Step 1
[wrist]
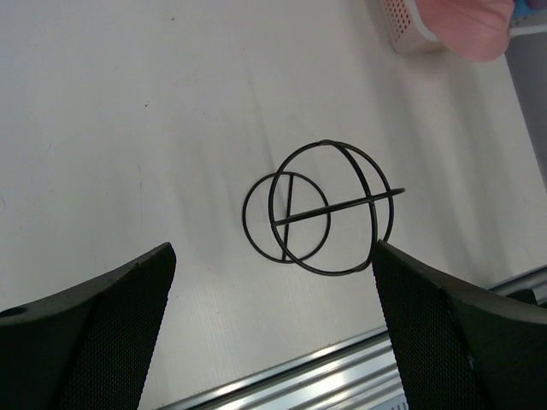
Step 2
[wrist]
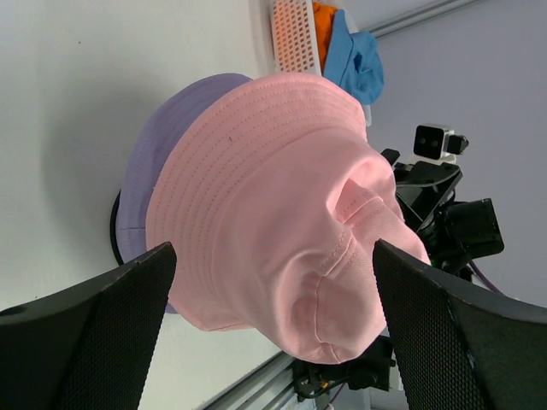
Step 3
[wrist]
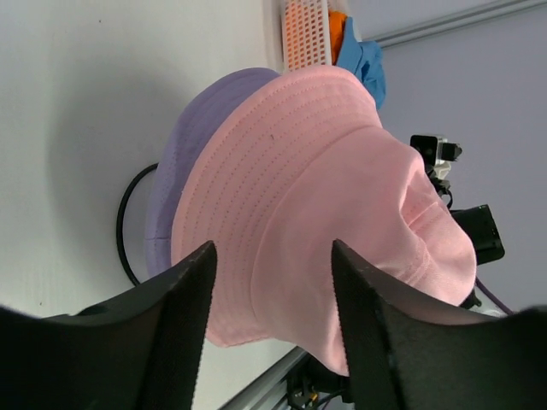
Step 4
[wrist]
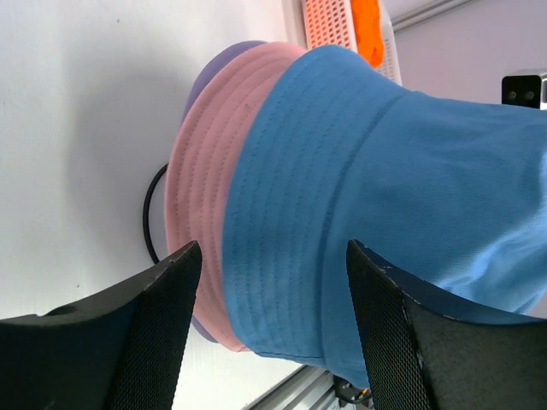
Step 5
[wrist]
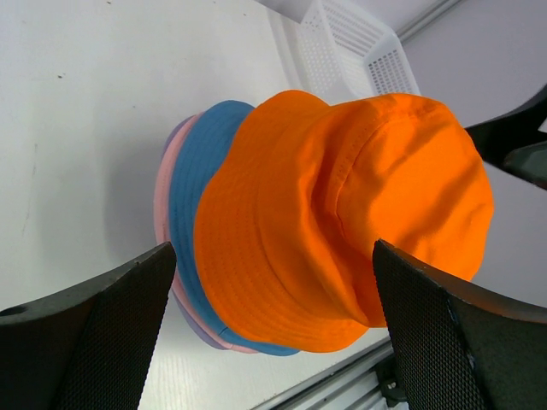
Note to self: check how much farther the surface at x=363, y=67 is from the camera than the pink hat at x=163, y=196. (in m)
0.647
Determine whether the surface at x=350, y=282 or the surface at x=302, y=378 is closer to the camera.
surface at x=350, y=282
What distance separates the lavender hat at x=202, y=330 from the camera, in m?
0.273
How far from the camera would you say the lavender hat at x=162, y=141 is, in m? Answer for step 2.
0.226
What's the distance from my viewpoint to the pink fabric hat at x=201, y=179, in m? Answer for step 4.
0.178
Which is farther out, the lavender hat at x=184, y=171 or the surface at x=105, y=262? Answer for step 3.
surface at x=105, y=262
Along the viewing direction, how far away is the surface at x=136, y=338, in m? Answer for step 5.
0.108
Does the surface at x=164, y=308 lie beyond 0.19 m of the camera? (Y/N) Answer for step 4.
N
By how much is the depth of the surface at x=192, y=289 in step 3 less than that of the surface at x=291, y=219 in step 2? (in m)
0.082
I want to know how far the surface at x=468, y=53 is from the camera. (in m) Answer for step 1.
0.532
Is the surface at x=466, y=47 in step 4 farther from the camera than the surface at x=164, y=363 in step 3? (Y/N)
Y
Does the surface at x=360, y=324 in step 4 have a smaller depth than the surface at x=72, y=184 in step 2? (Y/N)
Y
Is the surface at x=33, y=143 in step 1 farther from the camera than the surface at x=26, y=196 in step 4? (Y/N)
Y
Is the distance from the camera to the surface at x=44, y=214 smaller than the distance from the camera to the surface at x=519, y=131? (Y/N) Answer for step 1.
Y
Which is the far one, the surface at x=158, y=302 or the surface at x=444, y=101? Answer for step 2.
surface at x=444, y=101
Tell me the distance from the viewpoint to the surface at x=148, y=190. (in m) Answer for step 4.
0.303
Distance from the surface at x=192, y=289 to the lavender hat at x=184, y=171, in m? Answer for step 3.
0.105
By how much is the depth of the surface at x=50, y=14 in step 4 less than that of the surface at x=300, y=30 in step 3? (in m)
0.353
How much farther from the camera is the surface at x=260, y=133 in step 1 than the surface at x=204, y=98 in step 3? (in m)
0.313
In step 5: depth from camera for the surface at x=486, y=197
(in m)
0.236
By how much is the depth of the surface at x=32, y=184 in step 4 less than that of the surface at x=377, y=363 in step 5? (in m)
0.341
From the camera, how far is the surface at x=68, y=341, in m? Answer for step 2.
0.073
